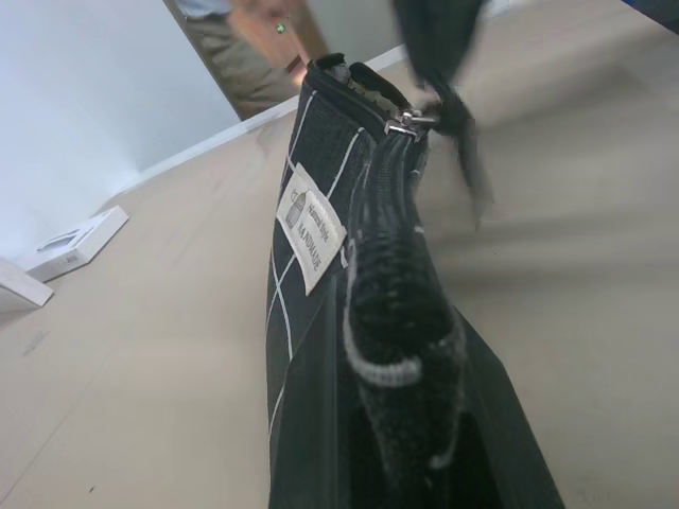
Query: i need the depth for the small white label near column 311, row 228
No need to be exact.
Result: Around 5 inches.
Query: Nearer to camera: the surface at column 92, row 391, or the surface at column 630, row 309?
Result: The surface at column 630, row 309.
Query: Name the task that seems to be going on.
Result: handling a zippered pouch, perhaps working its zipper
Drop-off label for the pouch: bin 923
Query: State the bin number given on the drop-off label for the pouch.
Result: The pouch should go in bin 923.
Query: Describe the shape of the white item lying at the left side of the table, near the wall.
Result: flat and rectangular
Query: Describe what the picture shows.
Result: A dark zippered fabric pouch with a white grid pattern and a sewn-on label stands on a pale surface close to the camera, with white boxes to the left and part of a person in the background.
